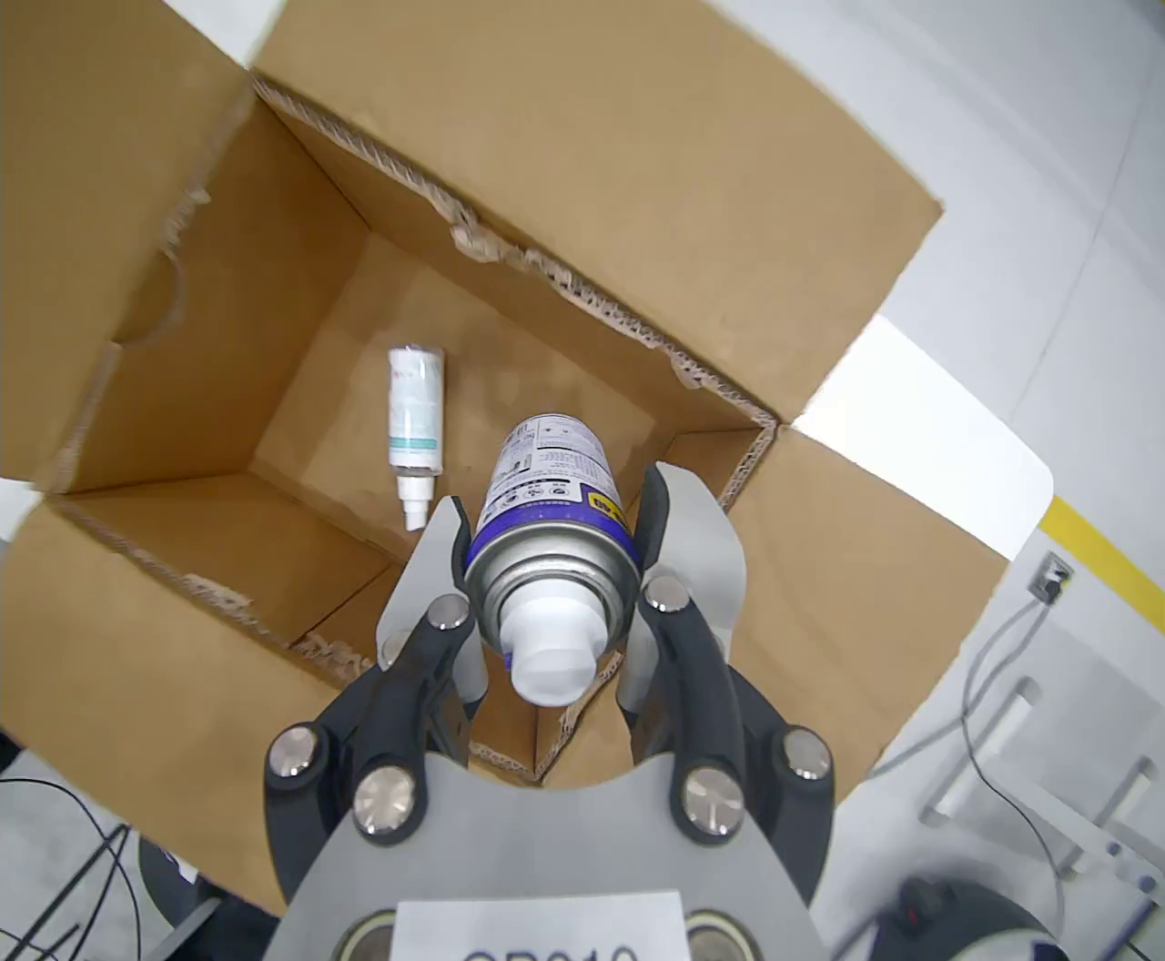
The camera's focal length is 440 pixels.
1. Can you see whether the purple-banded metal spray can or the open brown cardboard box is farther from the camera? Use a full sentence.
Out of the purple-banded metal spray can and the open brown cardboard box, the one further from the camera is the open brown cardboard box.
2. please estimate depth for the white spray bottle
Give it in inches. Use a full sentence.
The white spray bottle is at a depth of 12 in.
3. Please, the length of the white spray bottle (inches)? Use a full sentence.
The longest side of the white spray bottle is approximately 5 in.
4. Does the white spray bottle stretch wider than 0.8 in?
yes
